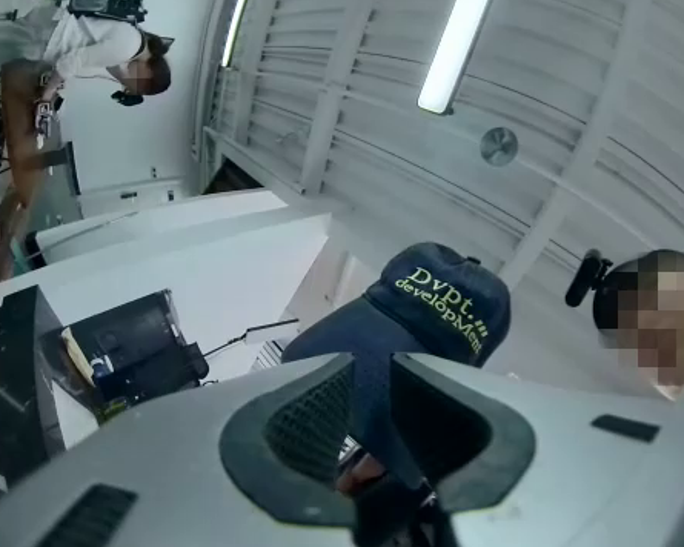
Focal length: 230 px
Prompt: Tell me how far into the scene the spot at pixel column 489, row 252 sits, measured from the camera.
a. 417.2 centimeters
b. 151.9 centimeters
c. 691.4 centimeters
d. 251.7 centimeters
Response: b.

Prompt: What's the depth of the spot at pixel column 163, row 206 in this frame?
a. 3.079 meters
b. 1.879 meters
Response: b.

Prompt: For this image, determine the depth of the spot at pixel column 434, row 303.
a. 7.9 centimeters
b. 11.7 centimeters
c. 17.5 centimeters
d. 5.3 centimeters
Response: c.

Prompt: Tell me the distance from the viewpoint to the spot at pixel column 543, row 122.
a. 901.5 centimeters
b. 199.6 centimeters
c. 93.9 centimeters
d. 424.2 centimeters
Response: c.

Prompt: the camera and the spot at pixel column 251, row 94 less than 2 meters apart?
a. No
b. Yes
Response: a.

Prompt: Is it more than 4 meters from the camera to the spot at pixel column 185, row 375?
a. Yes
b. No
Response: b.

